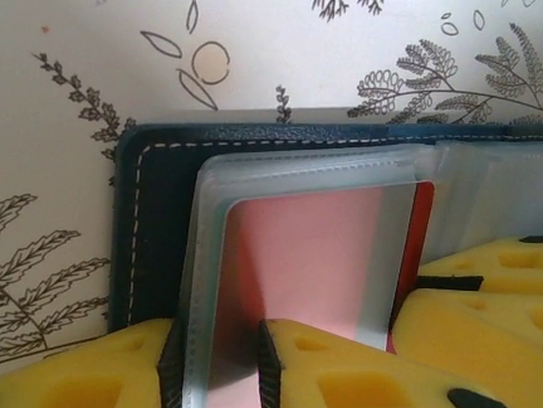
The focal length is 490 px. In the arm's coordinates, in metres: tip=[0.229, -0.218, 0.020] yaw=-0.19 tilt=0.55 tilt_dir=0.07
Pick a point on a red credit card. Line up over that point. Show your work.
Red credit card: pixel (333, 249)
Where the gripper would land: (221, 340)
Offset right in the image ≈ 0.024 m
Offset up in the image ≈ 0.014 m
Image right, in the arm's axes = (cos(yaw), sin(yaw)) = (cos(-0.19), sin(-0.19)) = (0.982, -0.189)
Image up, in the arm's axes = (-sin(yaw), cos(yaw)) = (0.189, 0.982)
Move = offset right * image right + offset up * image up = 0.024 * (0.982, -0.189) + 0.014 * (0.189, 0.982) = (0.026, 0.009) m
Goal = tip + move = (0.229, -0.218) + (0.026, 0.009) = (0.255, -0.209) m
Length of the move = sqrt(0.026^2 + 0.009^2) = 0.028 m
Lined up already (within 0.02 m)? 0.028 >= 0.02, so no
